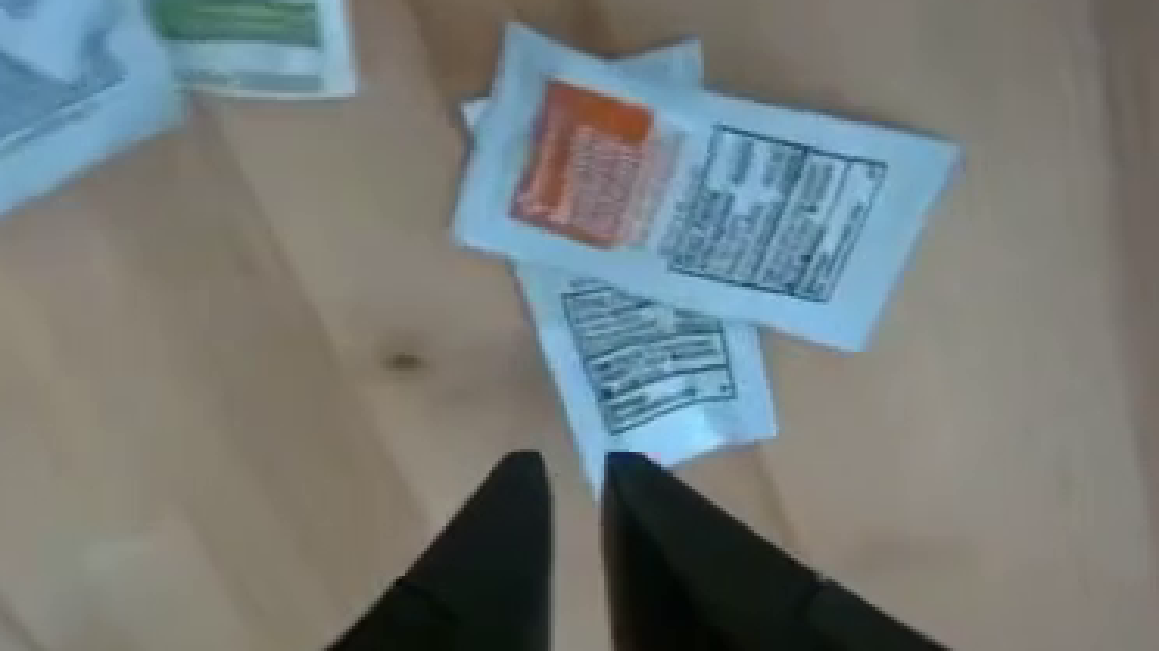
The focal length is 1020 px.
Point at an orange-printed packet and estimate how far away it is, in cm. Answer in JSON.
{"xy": [715, 200], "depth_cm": 13.9}
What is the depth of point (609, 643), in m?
0.192
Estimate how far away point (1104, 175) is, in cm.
13.5
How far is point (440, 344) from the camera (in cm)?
15.9
